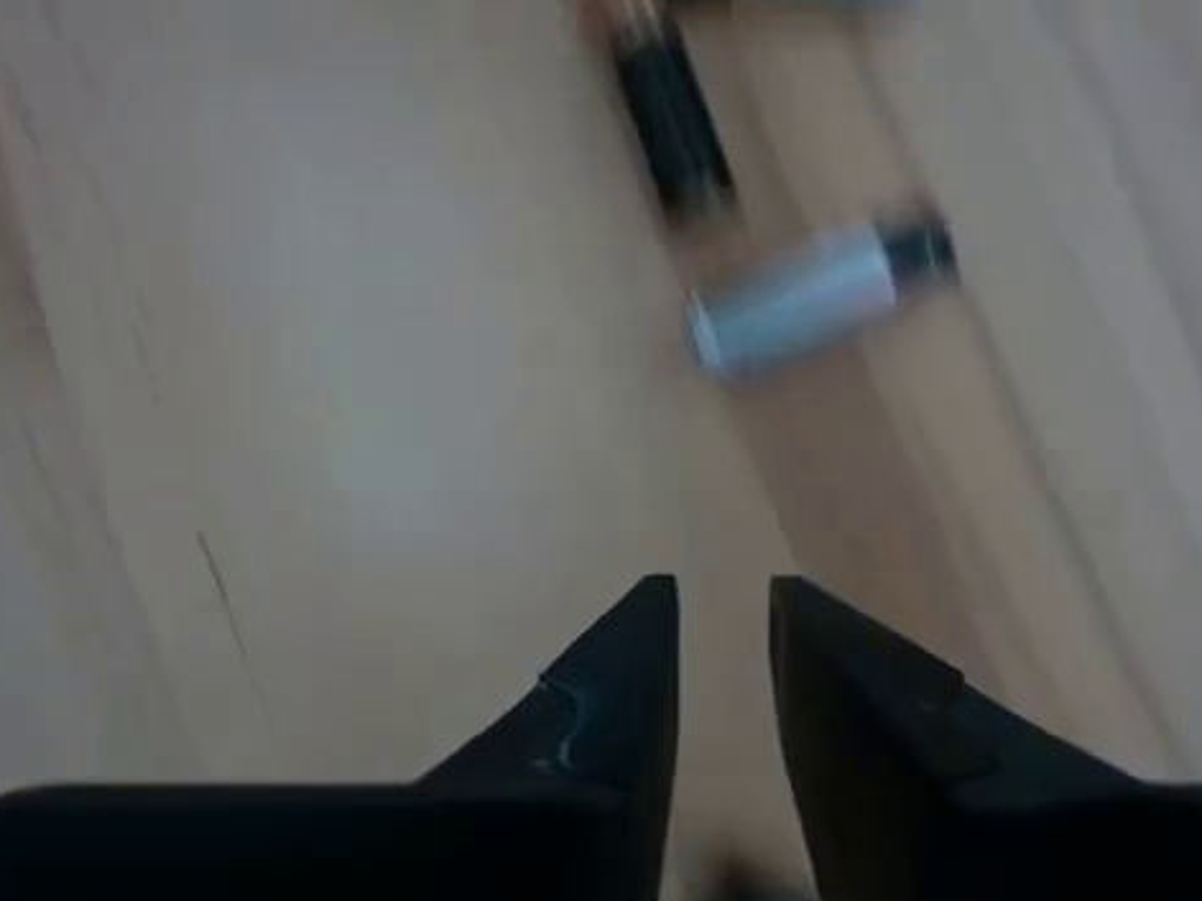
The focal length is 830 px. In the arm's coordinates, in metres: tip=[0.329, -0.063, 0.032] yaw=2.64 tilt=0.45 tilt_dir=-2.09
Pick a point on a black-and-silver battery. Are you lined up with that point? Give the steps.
Black-and-silver battery: at (787, 310)
Going straight down, the gripper lands at: (703, 585)
Offset right in the picture ≈ 0.014 m
Offset up in the picture ≈ 0.049 m
Picture right, in the arm's axes = (cos(yaw), sin(yaw)) = (cos(2.64), sin(2.64)) = (-0.877, 0.481)
Picture up, in the arm's axes = (-sin(yaw), cos(yaw)) = (-0.481, -0.877)
Move = offset right × picture right + offset up × picture up = 0.014 × (-0.877, 0.481) + 0.049 × (-0.481, -0.877) = (-0.036, -0.036) m
Goal = tip + move = (0.329, -0.063) + (-0.036, -0.036) = (0.293, -0.099) m
Length of the move = √((-0.036)² + (-0.036)²) = 0.051 m
Lined up (within 0.02 m)? 0.051 ≥ 0.02, so no
